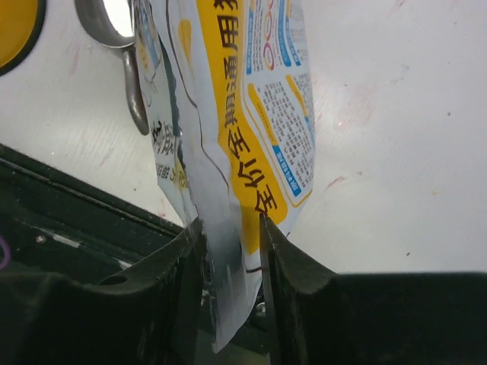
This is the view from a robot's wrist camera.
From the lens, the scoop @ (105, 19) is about 13 in away.
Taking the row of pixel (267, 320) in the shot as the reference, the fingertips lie above it.
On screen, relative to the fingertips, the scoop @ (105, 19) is higher.
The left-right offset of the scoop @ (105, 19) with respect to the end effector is 6 in to the left.
